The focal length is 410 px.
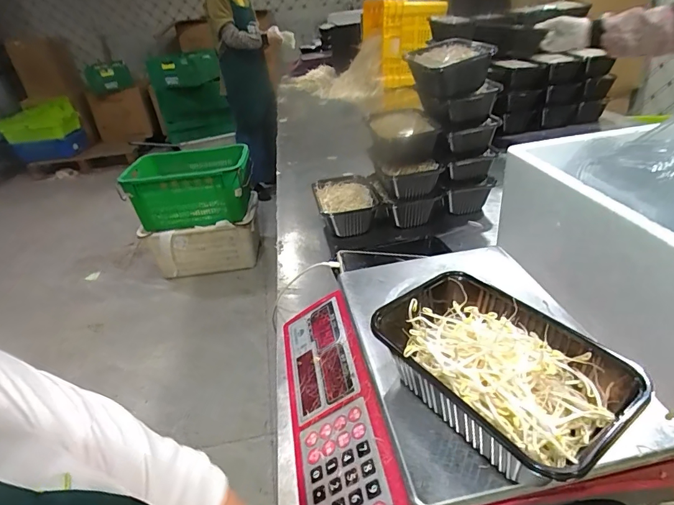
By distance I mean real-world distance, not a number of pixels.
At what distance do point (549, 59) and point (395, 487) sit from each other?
1.171 meters

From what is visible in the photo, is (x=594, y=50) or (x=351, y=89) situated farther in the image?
(x=351, y=89)

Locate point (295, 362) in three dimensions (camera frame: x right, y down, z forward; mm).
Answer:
(-52, 134, 505)

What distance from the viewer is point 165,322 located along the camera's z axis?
7.173 feet

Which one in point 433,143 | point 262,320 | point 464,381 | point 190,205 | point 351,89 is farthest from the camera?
point 351,89

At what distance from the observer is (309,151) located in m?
1.394

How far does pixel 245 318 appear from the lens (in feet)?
6.360

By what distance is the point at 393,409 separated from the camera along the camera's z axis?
0.363 m

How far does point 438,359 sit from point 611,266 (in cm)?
28.1

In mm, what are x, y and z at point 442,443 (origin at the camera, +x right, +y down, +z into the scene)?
(83, 151, 330)

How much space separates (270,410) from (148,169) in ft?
4.652

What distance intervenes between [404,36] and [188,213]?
1.439 m

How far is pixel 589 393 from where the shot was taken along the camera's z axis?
31.4 cm

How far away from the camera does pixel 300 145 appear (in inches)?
58.68

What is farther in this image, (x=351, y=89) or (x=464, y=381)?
(x=351, y=89)

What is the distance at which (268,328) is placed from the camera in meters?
1.824

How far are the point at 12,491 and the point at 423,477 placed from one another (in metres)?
0.251

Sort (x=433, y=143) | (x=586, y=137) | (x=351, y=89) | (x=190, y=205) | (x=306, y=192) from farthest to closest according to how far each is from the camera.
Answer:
(x=351, y=89) > (x=190, y=205) > (x=306, y=192) > (x=433, y=143) > (x=586, y=137)

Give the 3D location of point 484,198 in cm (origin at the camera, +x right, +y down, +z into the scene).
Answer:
(30.4, -11.2, 86.0)

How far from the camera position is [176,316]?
7.175 feet

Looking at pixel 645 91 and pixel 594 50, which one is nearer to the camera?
pixel 594 50

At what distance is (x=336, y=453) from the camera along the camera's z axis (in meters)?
0.385

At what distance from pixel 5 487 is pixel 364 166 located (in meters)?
1.017
